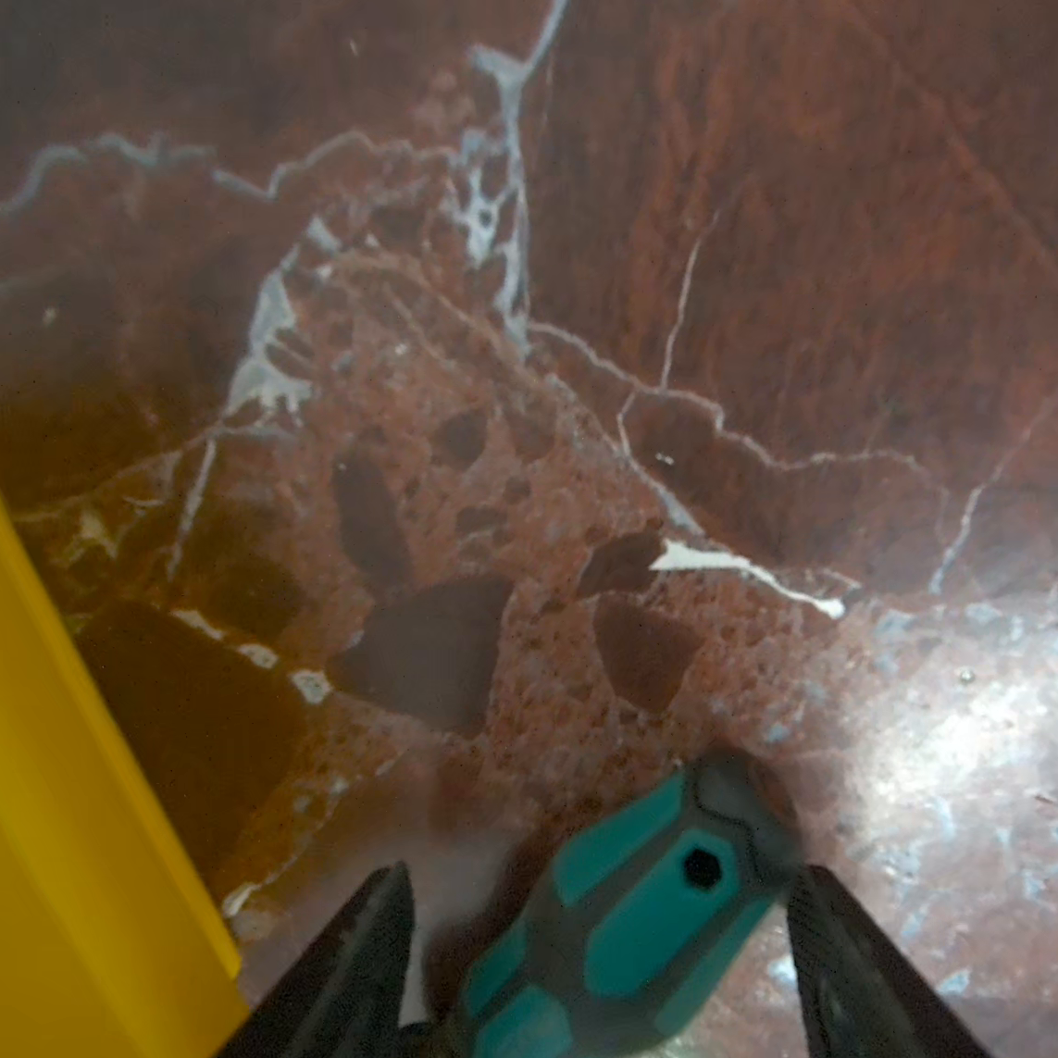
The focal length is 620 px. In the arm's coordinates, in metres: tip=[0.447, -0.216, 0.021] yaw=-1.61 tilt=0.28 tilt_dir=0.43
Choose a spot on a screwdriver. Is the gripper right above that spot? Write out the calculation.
Screwdriver: at (656, 890)
Spot straight below the gripper: (602, 901)
Gap right in the picture ≈ 0.009 m
Gap up in the picture ≈ 0.009 m
Picture right, in the arm's axes = (cos(yaw), sin(yaw)) = (cos(-1.61), sin(-1.61)) = (-0.039, -0.999)
Picture up, in the arm's axes = (-sin(yaw), cos(yaw)) = (0.999, -0.039)
Move = gap right × picture right + gap up × picture up = 0.009 × (-0.039, -0.999) + 0.009 × (0.999, -0.039) = (0.009, -0.009) m
Target = tip + move = (0.447, -0.216) + (0.009, -0.009) = (0.456, -0.225) m
Distance to move = √(0.009² + (-0.009)²) = 0.013 m
Lined up (within 0.02 m)? 0.013 < 0.02, so yes
